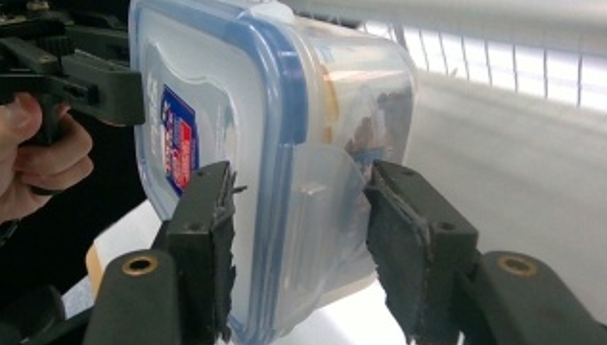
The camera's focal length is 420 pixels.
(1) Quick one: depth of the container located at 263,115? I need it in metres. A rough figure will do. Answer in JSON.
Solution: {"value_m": 0.09}
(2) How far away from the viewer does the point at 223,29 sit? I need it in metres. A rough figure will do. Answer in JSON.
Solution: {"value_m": 0.10}
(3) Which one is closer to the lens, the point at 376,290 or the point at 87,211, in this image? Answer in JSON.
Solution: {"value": "point at 376,290"}
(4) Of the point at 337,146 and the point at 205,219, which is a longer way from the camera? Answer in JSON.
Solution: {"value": "point at 337,146"}
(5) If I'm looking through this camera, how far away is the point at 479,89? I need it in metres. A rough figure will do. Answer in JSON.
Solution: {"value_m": 0.40}
